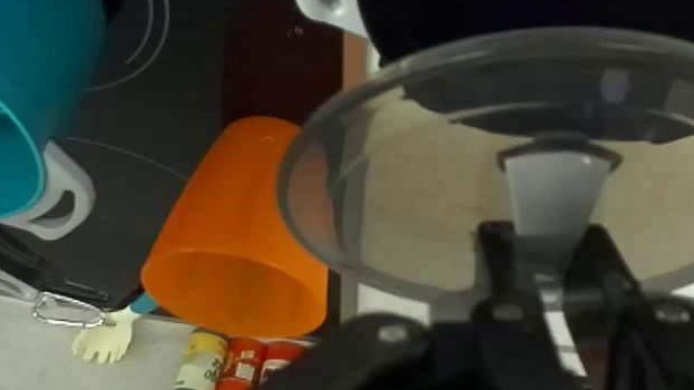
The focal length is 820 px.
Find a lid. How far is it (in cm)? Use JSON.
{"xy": [391, 169], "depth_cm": 15.5}
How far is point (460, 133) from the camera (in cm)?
14.4
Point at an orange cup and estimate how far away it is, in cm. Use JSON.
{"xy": [233, 275], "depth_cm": 37.7}
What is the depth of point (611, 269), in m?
0.144
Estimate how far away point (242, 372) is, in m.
0.583
